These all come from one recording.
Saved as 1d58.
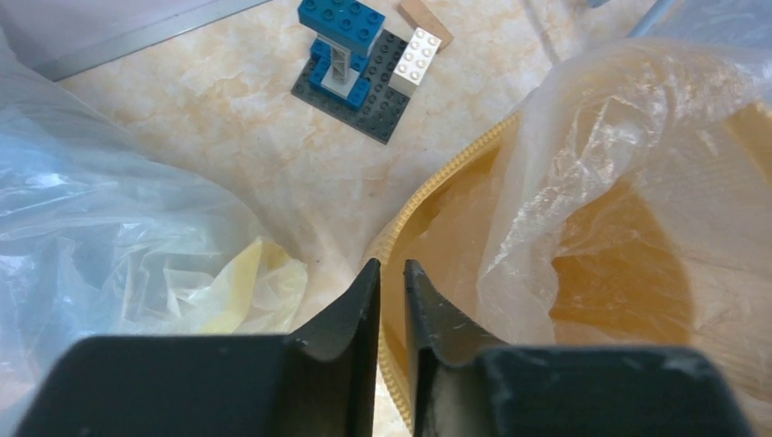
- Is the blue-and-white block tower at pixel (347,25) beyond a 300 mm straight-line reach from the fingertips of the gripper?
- No.
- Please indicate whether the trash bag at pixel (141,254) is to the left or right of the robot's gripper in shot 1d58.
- Left.
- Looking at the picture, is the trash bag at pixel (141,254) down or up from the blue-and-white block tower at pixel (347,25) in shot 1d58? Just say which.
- Down.
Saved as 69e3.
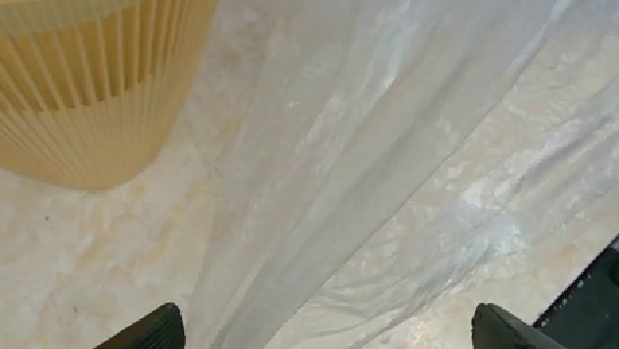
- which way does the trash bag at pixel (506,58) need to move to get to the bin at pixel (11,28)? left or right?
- Left.
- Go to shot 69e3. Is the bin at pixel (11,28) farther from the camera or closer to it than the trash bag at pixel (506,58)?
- Closer.
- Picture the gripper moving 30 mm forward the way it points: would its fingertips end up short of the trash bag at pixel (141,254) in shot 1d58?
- Yes.
